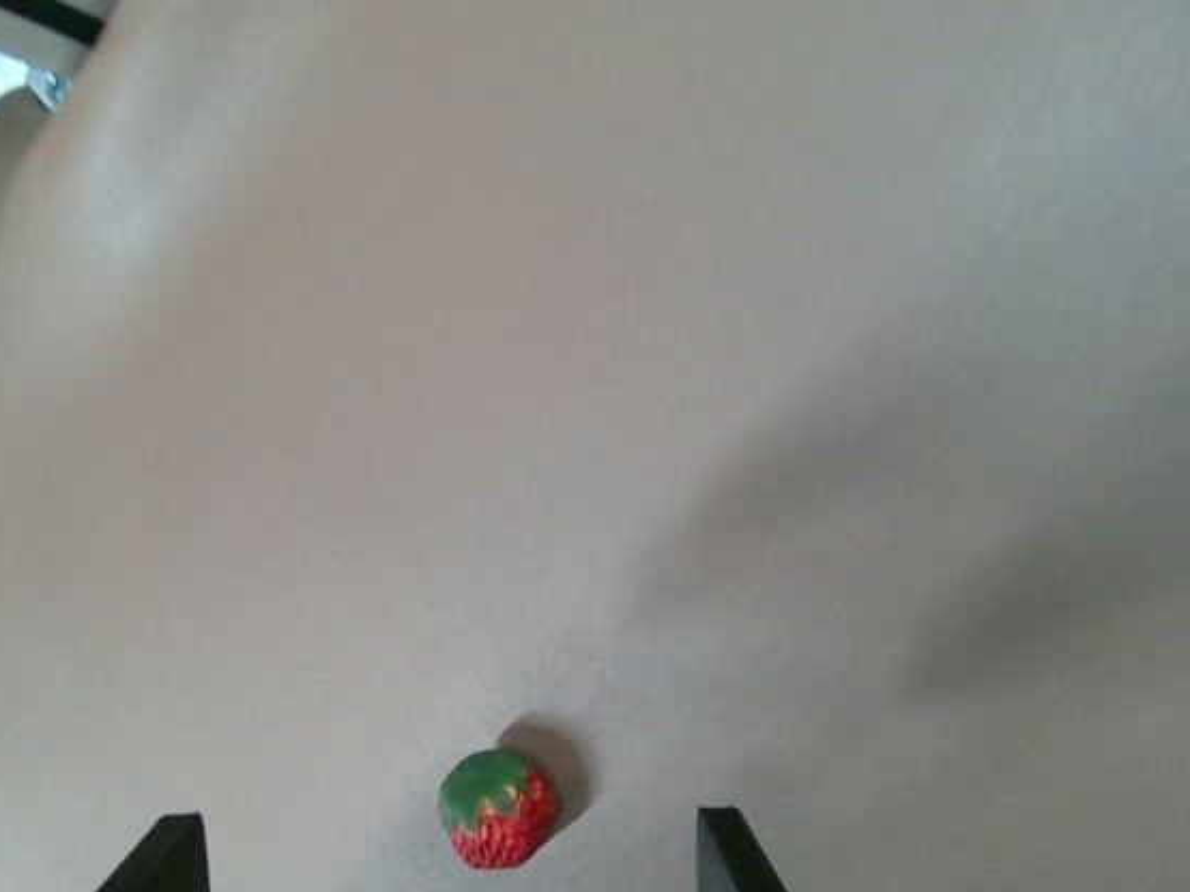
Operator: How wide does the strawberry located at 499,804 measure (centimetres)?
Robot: I'd say 3.3 cm.
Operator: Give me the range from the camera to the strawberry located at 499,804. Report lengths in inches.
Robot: About 9.1 in from the camera.
